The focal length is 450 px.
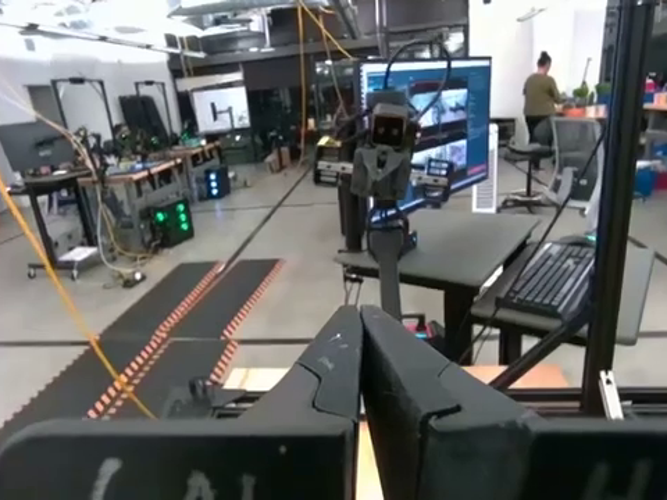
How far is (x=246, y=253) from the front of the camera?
4.712 metres

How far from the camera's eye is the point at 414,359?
0.251 ft

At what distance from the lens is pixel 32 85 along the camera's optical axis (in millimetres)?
5317

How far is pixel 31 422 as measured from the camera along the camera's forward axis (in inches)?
91.50

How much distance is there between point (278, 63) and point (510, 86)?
3.169m

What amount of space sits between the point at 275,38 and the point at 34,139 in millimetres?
3531

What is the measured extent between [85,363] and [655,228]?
16.611 feet

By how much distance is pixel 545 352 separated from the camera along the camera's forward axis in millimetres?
819

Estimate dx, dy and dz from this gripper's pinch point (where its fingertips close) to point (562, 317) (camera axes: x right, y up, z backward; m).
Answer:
(0.514, -0.134, -0.928)

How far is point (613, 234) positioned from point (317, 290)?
9.972ft

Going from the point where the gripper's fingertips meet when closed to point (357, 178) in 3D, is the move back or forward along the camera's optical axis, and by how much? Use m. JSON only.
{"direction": "forward", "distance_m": 0.478}

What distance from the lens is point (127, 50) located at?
5.979 meters

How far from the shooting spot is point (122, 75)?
597.9cm

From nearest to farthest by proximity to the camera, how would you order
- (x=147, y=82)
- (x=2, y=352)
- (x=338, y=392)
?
(x=338, y=392) < (x=2, y=352) < (x=147, y=82)

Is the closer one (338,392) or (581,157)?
(338,392)

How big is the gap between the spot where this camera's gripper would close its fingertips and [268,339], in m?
2.969

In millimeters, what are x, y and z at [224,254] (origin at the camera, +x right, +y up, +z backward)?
(-1154, -52, -4719)

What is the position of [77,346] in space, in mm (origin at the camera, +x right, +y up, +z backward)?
(-1809, -681, -3090)

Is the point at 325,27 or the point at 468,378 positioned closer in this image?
the point at 468,378

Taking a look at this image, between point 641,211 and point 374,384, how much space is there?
5802 mm

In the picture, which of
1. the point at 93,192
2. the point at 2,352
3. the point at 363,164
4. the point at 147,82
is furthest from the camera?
the point at 147,82

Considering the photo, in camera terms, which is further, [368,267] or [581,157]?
[581,157]

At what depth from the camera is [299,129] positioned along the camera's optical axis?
6.891 meters

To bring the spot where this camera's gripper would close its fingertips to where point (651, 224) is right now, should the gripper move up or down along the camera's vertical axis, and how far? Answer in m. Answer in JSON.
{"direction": "up", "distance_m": 0.273}

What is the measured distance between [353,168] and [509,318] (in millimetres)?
711

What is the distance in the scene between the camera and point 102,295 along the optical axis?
3950 millimetres

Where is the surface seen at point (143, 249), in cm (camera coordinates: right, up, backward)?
(-215.9, 0.7, -504.0)
